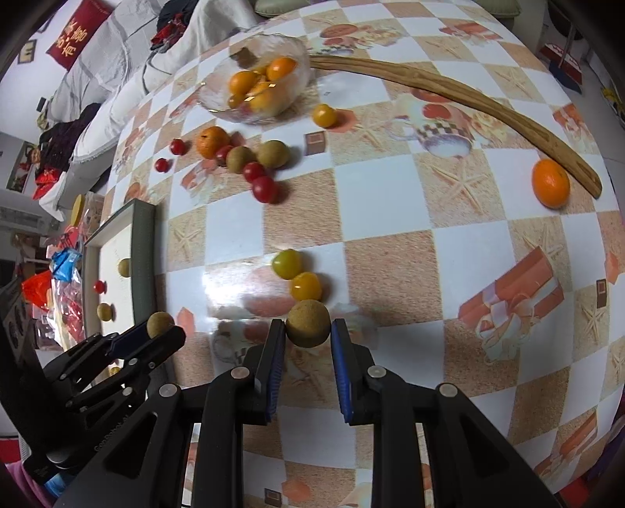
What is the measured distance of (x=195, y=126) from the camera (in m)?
0.259

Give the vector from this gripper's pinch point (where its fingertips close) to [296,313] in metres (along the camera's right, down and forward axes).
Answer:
(-0.006, -0.013, -0.009)

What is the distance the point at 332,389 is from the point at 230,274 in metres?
0.129

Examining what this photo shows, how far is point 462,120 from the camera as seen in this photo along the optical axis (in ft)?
0.485

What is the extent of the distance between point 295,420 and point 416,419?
0.141 meters

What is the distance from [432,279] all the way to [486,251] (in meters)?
0.048

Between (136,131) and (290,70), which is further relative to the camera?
(136,131)

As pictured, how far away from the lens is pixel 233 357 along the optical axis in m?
0.197

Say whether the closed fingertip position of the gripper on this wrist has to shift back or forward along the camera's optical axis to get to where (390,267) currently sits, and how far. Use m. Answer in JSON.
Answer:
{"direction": "forward", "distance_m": 0.032}

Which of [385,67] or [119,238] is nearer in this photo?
[385,67]

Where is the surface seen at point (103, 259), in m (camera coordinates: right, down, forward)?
(-0.351, -0.013, 0.306)

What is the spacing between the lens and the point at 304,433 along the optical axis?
166 millimetres

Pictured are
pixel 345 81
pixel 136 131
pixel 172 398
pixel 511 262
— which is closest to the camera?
pixel 172 398

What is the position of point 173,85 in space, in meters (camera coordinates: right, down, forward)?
(-0.253, -0.344, 0.306)

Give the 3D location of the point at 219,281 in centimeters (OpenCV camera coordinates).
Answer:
(-7.9, 1.4, 20.9)

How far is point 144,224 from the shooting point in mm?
243

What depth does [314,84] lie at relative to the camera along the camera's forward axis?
0.664 feet

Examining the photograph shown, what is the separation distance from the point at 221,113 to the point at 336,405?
0.272 meters

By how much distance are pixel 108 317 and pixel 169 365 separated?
15.0 cm

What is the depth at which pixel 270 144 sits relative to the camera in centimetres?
18.2

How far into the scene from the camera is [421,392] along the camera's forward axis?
2.64 inches

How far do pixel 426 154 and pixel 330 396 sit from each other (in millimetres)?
203

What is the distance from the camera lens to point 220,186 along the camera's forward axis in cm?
22.4

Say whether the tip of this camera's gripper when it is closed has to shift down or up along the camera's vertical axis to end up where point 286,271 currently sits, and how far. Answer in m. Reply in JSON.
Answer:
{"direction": "up", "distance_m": 0.033}

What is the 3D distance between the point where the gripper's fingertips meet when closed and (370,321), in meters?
0.054

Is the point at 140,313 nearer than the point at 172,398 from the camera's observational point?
No

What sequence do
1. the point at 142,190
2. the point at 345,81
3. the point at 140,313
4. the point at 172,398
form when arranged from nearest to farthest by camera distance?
the point at 172,398 → the point at 345,81 → the point at 140,313 → the point at 142,190
